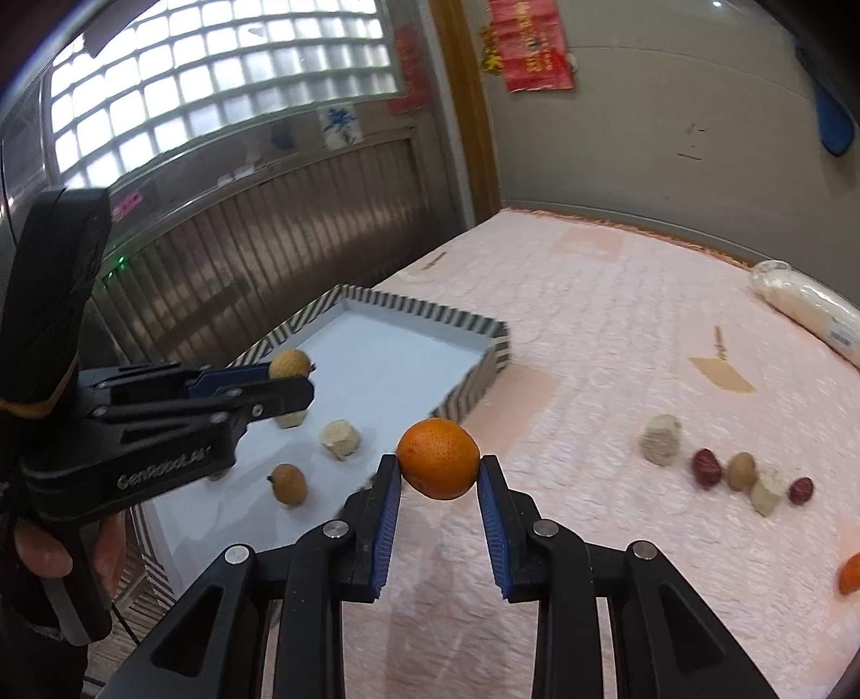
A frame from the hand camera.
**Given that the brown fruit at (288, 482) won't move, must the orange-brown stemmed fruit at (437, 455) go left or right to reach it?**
left

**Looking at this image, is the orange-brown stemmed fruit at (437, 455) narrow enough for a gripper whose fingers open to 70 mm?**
Yes.

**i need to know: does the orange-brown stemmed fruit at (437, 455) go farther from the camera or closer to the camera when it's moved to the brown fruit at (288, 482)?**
farther

